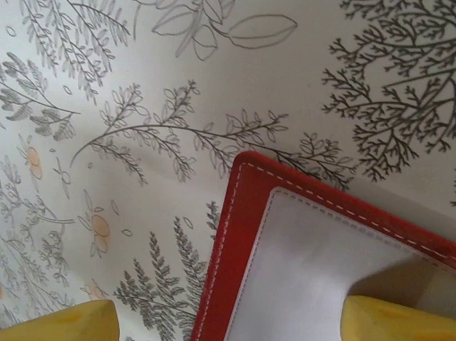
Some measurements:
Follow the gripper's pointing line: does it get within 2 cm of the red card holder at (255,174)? Nope.
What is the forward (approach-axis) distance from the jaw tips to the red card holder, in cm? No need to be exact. It's 3 cm.
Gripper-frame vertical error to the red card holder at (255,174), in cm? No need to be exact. You'd move 3 cm up.
